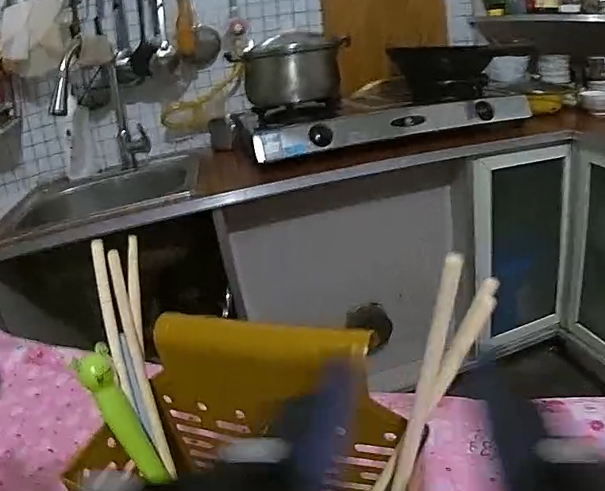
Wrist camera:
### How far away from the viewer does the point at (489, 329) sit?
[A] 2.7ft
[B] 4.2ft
[B]

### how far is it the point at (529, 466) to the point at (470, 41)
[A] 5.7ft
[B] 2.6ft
[A]

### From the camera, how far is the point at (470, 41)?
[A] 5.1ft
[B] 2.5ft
[A]

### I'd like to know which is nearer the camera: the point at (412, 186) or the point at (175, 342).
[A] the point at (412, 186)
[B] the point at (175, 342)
[B]

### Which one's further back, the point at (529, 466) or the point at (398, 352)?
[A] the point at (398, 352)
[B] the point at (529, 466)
[A]

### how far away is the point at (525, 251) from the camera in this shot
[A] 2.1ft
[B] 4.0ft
[B]

